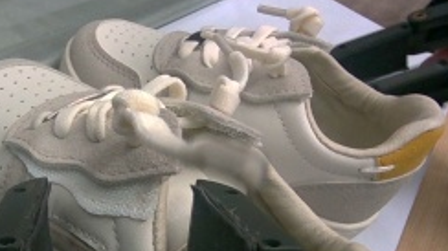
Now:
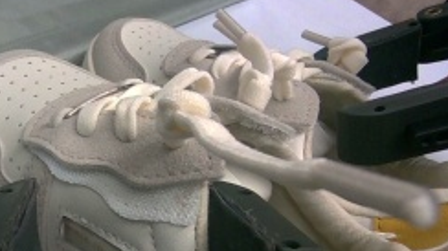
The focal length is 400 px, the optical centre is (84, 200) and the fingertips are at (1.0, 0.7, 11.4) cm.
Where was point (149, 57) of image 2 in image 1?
[135, 59]
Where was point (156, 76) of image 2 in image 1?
[148, 75]
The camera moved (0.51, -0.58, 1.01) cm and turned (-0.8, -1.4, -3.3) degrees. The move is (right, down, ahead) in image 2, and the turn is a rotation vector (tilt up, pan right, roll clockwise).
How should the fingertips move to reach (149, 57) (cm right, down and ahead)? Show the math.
Same point in image 1: (135, 59)
Lens distortion: small
Corrected for the turn = (135, 59) rotated by (0.8, 1.4, 3.3) degrees = (154, 56)
Shift in x = 154 - 149 = 5 px, too small to triangulate
Estimated depth ≈ 17.4 cm
Right of the camera = (x - centre x) × depth / focal length = (149 - 84) × 17.4 / 400 = 2.8 cm
Down from the camera = (y - centre y) × depth / focal length = (57 - 200) × 17.4 / 400 = -6.2 cm
From the fingertips = (right, down, depth) - fingertips = (2.8, -6.2, 17.4) - (1.0, 0.7, 11.4) = (1.8, -6.9, 6.0) cm
Between the fingers? no
